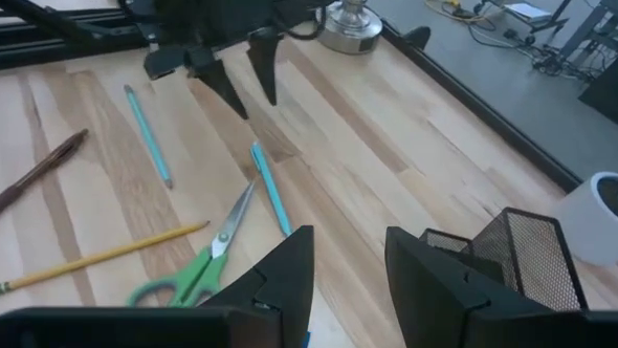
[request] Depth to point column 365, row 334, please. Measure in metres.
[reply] Approximately 0.315 m.
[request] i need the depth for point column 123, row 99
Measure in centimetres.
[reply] 45.5 cm from the camera.
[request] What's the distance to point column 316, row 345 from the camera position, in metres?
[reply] It's about 0.302 m away.
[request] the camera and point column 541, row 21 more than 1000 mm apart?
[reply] yes
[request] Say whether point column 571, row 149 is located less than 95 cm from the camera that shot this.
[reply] no
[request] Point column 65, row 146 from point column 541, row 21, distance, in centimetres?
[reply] The distance is about 325.0 cm.
